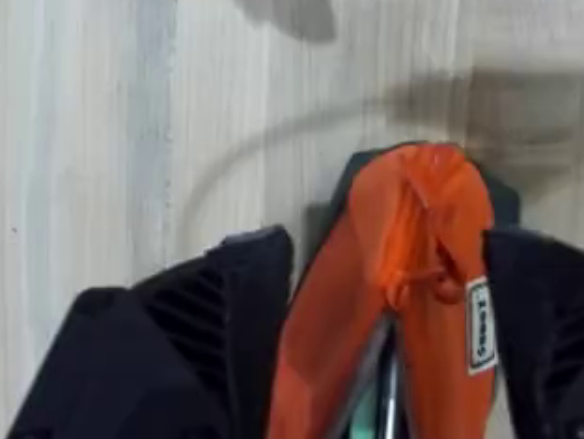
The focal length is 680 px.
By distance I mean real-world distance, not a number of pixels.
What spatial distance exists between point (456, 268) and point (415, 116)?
0.088m

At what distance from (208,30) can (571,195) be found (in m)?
0.178

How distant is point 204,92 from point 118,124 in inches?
1.81

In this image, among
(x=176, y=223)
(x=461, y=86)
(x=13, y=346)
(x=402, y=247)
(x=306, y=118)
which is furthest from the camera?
(x=13, y=346)

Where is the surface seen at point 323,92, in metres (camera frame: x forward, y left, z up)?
(0.305, -0.014, 0.057)

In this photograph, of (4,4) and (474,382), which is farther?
(4,4)

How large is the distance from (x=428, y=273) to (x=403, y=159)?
4.6 centimetres

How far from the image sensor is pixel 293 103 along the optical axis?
1.015 feet

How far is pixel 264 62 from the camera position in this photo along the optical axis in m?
0.310

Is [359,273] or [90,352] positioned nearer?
[90,352]

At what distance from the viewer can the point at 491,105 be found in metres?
0.284

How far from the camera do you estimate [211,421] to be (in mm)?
119

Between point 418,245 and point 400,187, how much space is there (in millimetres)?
23

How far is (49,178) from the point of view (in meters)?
0.352

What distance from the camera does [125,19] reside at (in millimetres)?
325

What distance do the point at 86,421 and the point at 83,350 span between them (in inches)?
0.81

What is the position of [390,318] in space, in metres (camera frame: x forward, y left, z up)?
(0.215, -0.032, -0.031)

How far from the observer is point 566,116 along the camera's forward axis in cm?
27.6

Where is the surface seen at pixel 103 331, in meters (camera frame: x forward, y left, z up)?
(0.145, 0.037, -0.022)

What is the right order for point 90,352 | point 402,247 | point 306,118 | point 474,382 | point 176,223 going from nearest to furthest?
1. point 90,352
2. point 402,247
3. point 474,382
4. point 306,118
5. point 176,223

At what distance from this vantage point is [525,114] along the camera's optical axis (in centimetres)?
28.1

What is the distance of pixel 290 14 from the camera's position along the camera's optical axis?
11.91 inches

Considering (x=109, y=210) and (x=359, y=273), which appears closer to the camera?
(x=359, y=273)
